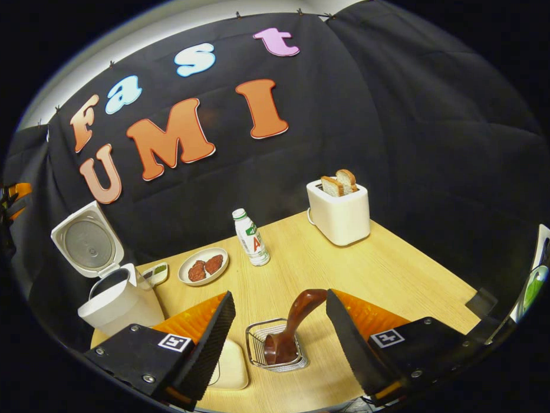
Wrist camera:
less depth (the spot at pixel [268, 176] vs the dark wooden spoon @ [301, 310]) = dark wooden spoon @ [301, 310]
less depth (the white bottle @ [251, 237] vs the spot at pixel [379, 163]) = white bottle @ [251, 237]
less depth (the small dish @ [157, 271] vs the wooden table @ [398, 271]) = wooden table
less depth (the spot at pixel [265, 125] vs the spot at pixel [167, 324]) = spot at pixel [167, 324]
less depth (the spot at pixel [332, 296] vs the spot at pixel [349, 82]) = spot at pixel [332, 296]
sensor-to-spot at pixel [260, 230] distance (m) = 0.78
